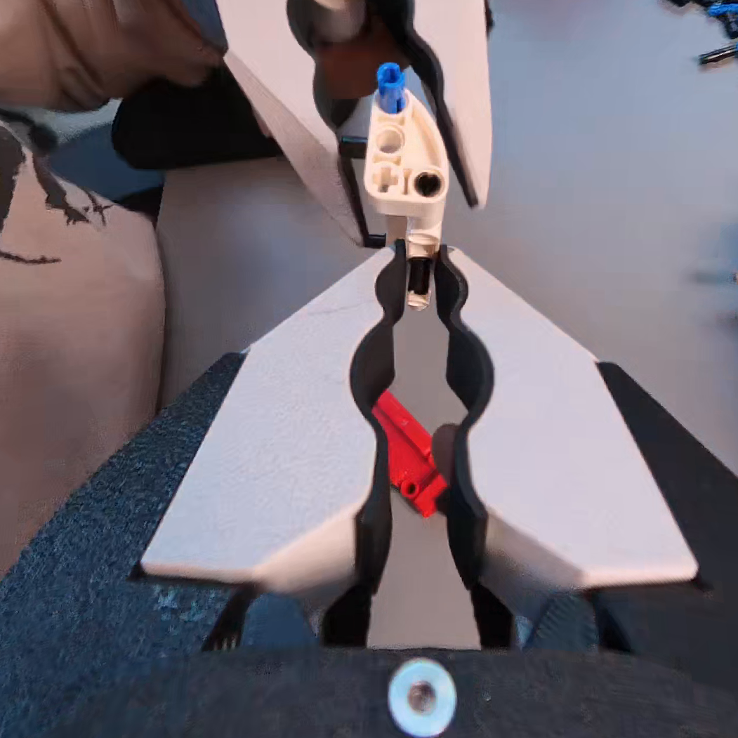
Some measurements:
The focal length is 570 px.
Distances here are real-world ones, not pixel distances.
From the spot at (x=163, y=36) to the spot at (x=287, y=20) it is 20.7 centimetres.
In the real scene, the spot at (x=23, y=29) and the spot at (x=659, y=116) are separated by 36.4 centimetres, point to point.
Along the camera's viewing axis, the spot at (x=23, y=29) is 33.5 centimetres out.
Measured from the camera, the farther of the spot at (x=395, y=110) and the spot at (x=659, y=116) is the spot at (x=659, y=116).
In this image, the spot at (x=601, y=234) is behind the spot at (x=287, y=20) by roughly 9.7 centimetres.
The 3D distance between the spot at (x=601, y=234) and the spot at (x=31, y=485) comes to 26.5 centimetres.
